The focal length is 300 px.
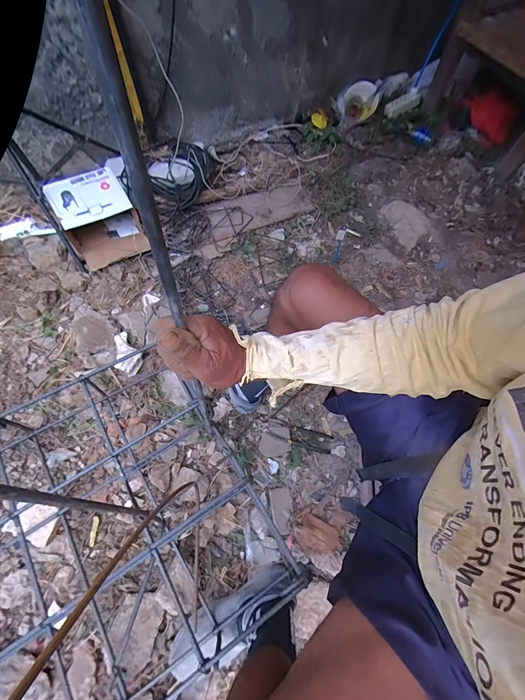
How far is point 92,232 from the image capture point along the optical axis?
1.025 meters

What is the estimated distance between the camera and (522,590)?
0.210 meters

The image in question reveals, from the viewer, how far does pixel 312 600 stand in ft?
2.112

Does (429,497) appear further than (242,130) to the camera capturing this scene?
No

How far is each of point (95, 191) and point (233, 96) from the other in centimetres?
70.5

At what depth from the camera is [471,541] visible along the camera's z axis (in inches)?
10.73

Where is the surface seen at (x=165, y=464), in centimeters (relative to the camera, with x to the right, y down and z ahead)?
(-24.6, 29.2, 75.5)

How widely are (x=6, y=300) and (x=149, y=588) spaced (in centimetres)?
88.5

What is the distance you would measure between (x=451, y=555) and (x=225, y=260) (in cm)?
98.7

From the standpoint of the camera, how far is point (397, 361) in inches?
12.16

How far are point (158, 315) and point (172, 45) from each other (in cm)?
92.4

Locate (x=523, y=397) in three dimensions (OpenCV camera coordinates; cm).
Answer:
(20.6, 3.8, 23.3)

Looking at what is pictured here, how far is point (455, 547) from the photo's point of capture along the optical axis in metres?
0.278

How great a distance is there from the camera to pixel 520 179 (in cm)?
131.1

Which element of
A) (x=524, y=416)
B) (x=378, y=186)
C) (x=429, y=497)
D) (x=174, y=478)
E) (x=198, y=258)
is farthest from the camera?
(x=378, y=186)

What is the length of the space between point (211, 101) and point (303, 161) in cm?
42.4

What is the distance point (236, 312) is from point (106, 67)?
0.894 m

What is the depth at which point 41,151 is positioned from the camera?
1.065 meters

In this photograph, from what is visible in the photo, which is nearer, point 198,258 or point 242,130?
point 198,258

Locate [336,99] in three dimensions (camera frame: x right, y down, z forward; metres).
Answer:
(0.308, -1.042, 1.229)

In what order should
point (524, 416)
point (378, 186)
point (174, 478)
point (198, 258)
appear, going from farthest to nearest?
1. point (378, 186)
2. point (198, 258)
3. point (174, 478)
4. point (524, 416)

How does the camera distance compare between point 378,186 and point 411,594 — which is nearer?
point 411,594

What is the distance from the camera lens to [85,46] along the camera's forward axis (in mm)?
908
